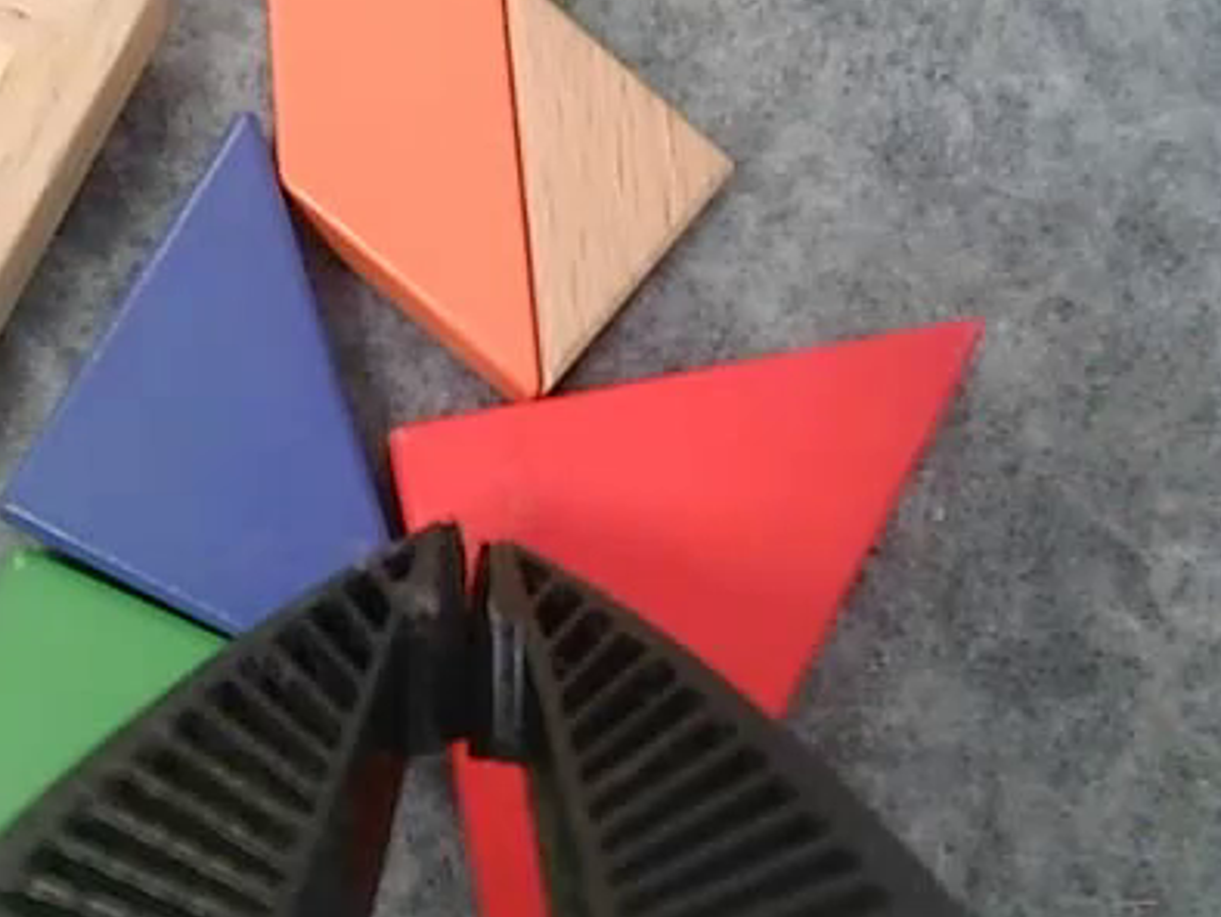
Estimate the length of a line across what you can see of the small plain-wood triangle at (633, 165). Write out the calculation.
Real span: about 2.3 cm
Edges: (525, 176), (722, 157)
Span in pixels = sqrt((722 - 525)^2 + (176 - 157)^2) = 198 px
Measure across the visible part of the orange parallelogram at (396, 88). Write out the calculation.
Real span: about 2.6 cm
Edges: (273, 100), (510, 77)
Span in pixels = sqrt((510 - 273)^2 + (100 - 77)^2) = 238 px
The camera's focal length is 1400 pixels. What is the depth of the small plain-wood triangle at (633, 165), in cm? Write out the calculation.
Distance from the camera = focal length * real span / span in pixels = 1400 * 2.3 / 198 = 16.3 cm
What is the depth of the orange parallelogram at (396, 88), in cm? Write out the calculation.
Distance from the camera = focal length * real span / span in pixels = 1400 * 2.6 / 238 = 15.3 cm
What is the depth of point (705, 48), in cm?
16.8
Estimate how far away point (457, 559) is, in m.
0.126
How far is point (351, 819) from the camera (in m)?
0.099
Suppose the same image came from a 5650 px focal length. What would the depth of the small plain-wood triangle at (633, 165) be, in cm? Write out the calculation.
Distance from the camera = focal length * real span / span in pixels = 5650 * 2.3 / 198 = 65.6 cm
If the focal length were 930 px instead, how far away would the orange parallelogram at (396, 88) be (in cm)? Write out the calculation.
Distance from the camera = focal length * real span / span in pixels = 930 * 2.6 / 238 = 10.2 cm
